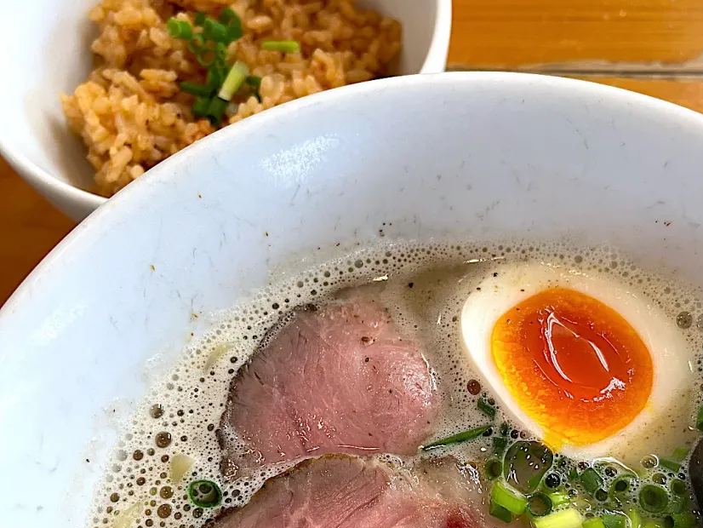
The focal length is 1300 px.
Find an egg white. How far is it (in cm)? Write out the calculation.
Pixel: (613, 296)
Edge pixels: (469, 296), (688, 395)
Apparent span = √((688 − 469)² + (395 − 296)²) = 240 px
Actual span ≈ 5.6 cm
Depth = focal length × actual span ÷ apparent span = 1300 × 5.6 ÷ 240 = 30.3 cm
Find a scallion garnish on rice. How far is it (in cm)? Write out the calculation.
Pixel: (213, 61)
Edge pixels: (202, 12), (220, 120)
Apparent span = √((220 − 202)² + (120 − 12)²) = 109 px
Actual span ≈ 2.8 cm
Depth = focal length × actual span ÷ apparent span = 1300 × 2.8 ÷ 109 = 33.4 cm
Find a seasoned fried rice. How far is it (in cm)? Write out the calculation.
Pixel: (160, 61)
Edge pixels: (65, 113), (392, 19)
Apparent span = √((392 − 65)² + (113 − 19)²) = 340 px
Actual span ≈ 8.8 cm
Depth = focal length × actual span ÷ apparent span = 1300 × 8.8 ÷ 340 = 33.6 cm
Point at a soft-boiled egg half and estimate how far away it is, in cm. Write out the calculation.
Pixel: (576, 357)
Edge pixels: (467, 300), (677, 409)
Apparent span = √((677 − 467)² + (409 − 300)²) = 237 px
Actual span ≈ 5.4 cm
Depth = focal length × actual span ÷ apparent span = 1300 × 5.4 ÷ 237 = 29.6 cm
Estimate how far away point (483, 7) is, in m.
0.39
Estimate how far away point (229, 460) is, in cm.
28.8
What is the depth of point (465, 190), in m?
0.29
